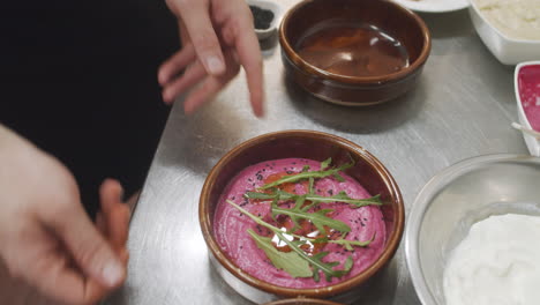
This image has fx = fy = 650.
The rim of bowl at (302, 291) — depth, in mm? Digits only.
435

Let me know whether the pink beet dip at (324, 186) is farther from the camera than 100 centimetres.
no

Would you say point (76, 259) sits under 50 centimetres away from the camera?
yes

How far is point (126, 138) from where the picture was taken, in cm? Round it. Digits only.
69

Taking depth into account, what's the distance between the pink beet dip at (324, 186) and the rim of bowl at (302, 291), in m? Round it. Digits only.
0.11

